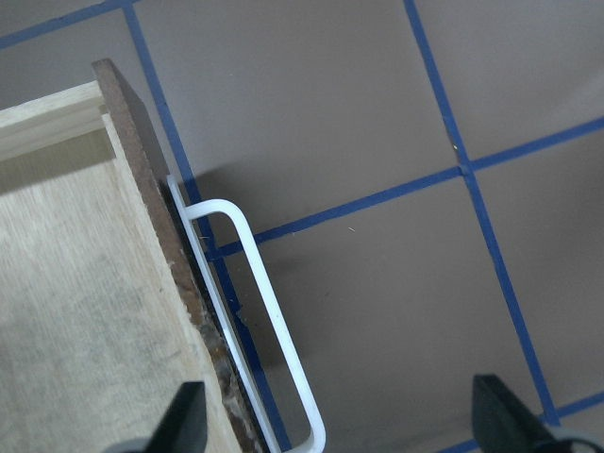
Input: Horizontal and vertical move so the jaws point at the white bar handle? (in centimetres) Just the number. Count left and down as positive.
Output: (6.6, -6.1)
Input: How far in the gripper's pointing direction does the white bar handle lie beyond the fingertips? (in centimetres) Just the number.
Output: 9.8
